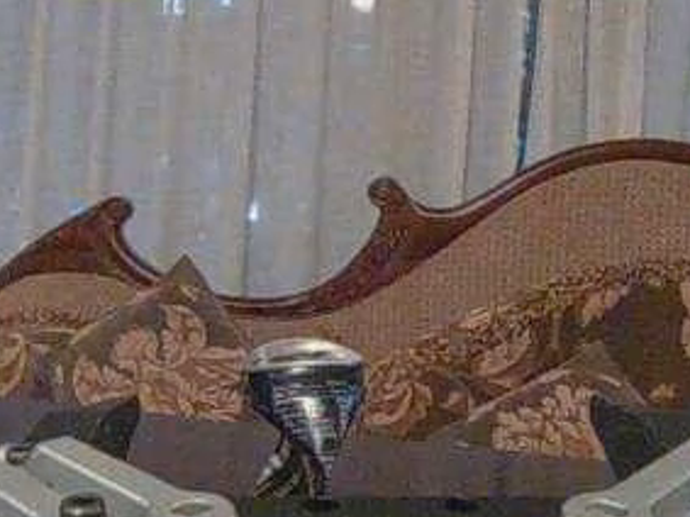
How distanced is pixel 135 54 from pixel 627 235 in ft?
4.756

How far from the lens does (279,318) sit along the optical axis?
6.414 feet

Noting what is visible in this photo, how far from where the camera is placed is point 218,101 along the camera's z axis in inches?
101.15

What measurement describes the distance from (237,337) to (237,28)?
1.160 m

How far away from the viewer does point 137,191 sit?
102.86 inches

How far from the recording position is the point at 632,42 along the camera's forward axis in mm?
2463

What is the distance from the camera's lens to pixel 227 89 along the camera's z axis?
256.3cm

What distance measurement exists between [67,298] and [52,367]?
325 mm

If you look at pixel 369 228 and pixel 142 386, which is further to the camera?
pixel 369 228

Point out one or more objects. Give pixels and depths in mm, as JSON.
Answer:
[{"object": "can", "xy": [303, 401], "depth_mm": 400}]

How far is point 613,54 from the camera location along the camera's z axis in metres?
2.474

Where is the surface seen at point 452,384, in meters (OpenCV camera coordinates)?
(0.181, 0.210, 1.640)

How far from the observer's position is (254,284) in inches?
102.36

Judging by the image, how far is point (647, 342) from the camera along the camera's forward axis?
5.224 feet

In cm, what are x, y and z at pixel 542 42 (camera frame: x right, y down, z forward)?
(52.0, -57.1, 249.2)

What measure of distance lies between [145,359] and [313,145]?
1.078 m

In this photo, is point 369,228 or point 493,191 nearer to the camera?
point 493,191
